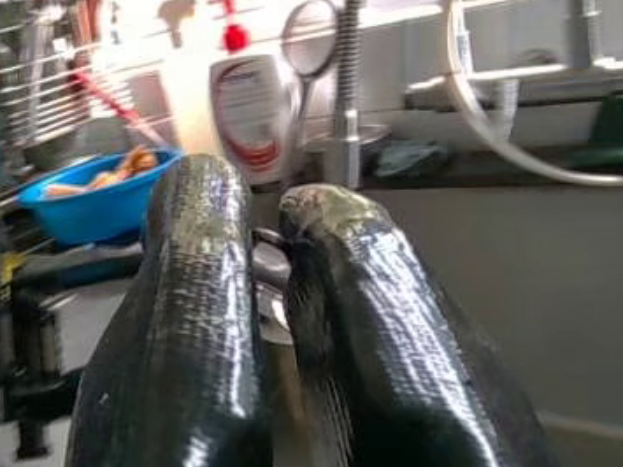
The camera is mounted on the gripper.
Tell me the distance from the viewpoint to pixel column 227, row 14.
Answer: I'd say 65.4 cm.
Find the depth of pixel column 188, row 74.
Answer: The depth is 67.5 cm.
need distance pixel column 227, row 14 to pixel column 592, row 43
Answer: Roughly 31.8 cm in a straight line.
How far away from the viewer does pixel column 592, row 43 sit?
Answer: Estimated at 50.7 cm.
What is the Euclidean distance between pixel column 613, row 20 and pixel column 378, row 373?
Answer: About 58.0 cm apart.
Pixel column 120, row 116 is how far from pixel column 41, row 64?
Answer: My estimate is 9.3 cm.
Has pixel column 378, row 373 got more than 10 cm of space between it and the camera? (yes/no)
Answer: No.
